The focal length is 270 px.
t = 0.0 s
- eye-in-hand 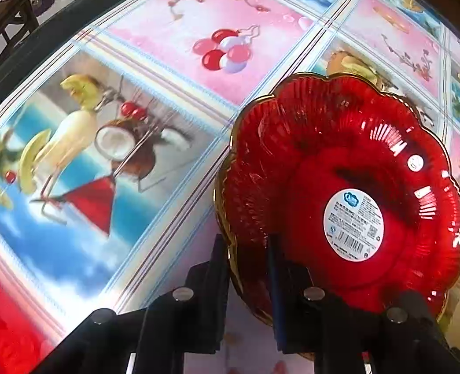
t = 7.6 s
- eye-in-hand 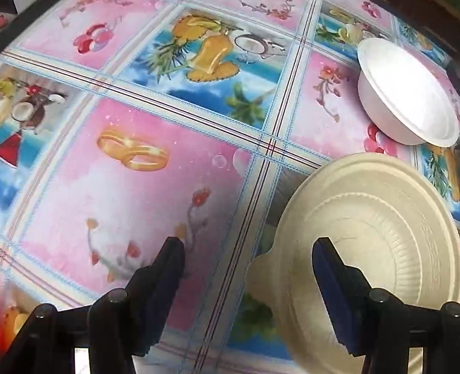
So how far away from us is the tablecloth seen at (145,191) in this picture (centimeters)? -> ~16.5 centimetres.
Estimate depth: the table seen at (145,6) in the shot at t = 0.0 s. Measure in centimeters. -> ~17.5 centimetres.
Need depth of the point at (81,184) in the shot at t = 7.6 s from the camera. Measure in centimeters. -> ~15.8 centimetres.
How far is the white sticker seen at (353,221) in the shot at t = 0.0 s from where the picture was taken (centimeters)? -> ~14.0 centimetres.
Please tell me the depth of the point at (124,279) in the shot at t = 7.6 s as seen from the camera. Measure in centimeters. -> ~14.3 centimetres.
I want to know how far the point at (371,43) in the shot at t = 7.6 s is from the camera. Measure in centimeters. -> ~20.9 centimetres.
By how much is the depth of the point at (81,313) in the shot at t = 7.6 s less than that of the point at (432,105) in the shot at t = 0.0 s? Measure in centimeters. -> 11.9 centimetres.
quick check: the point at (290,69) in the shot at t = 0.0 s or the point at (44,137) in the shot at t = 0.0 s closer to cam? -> The point at (44,137) in the shot at t = 0.0 s.
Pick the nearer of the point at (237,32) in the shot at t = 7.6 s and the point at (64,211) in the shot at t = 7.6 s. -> The point at (64,211) in the shot at t = 7.6 s.
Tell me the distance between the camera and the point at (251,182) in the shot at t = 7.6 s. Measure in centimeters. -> ~18.0 centimetres.
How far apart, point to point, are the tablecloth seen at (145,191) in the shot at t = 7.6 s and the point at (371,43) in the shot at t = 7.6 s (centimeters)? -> ~23.9 centimetres.
